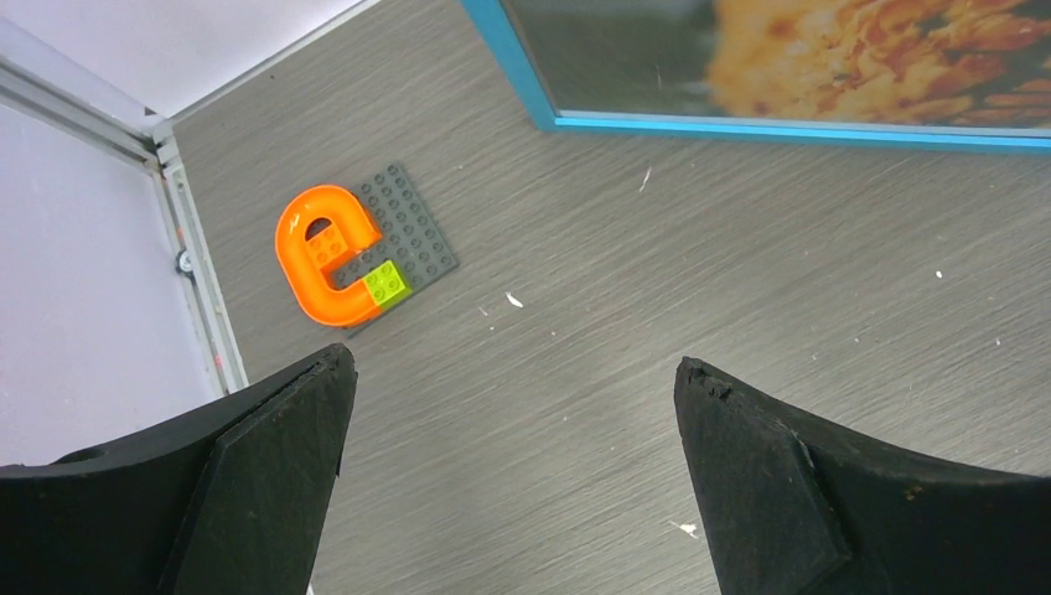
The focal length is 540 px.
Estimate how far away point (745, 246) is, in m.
0.45
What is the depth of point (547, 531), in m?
0.44
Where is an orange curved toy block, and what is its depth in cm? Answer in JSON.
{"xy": [311, 257], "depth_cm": 50.2}
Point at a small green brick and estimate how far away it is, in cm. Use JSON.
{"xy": [384, 282], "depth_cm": 48.2}
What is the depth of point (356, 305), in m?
0.48
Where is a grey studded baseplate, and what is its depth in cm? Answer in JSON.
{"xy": [414, 247], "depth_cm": 50.3}
